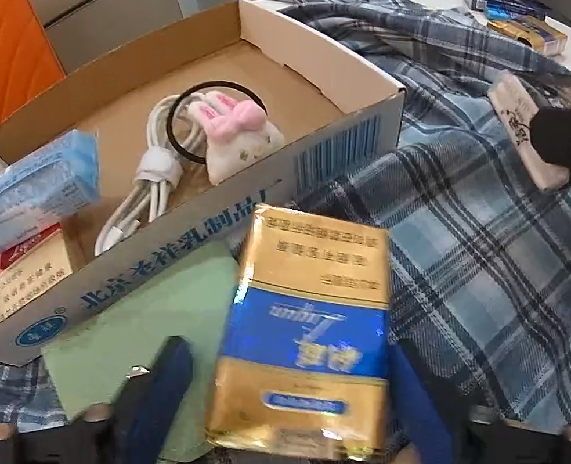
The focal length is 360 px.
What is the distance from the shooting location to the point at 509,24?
235 millimetres

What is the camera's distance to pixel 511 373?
11.2 centimetres

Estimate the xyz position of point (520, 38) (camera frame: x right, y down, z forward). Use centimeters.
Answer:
(20.0, -17.0, 22.4)

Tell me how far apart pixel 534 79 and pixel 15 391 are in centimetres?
26.1

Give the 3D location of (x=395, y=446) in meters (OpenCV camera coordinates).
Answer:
(0.039, 0.075, 0.105)

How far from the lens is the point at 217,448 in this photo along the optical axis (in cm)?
11.3

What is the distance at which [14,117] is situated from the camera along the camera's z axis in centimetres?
20.4

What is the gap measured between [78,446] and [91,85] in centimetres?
25.5

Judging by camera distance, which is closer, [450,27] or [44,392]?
[44,392]

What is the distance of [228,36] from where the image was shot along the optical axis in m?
0.263

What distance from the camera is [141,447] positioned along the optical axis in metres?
0.069

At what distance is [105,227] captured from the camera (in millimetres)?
160

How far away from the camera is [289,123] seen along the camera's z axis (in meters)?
0.205

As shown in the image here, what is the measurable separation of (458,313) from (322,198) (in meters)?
0.075

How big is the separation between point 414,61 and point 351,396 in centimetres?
22.7

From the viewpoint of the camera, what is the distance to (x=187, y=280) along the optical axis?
0.442 feet

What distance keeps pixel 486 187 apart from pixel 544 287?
0.058m

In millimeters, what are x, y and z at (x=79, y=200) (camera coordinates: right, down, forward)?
(-98, -16, 150)

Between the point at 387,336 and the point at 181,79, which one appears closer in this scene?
the point at 387,336

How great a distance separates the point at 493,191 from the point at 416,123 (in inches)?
2.57

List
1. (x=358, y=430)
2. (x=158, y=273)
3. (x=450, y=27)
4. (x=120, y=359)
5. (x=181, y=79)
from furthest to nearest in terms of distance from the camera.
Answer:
1. (x=181, y=79)
2. (x=450, y=27)
3. (x=158, y=273)
4. (x=120, y=359)
5. (x=358, y=430)

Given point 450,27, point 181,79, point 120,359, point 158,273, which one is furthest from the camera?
point 181,79

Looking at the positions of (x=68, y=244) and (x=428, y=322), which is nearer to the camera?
(x=428, y=322)
